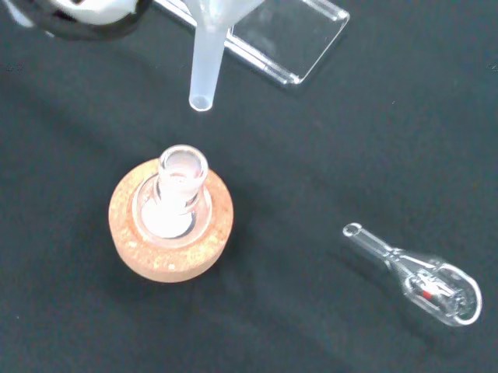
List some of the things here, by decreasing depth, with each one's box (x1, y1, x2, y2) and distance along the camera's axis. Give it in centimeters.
clear rectangular plastic tray: [155, 0, 350, 85]; 42.2 cm
clear glass flask: [342, 223, 482, 326]; 33.7 cm
small pear-shaped glass flask: [109, 145, 233, 282]; 29.9 cm
round cork stand: [109, 159, 233, 283]; 29.2 cm
clear glass flask: [132, 145, 212, 249]; 29.0 cm

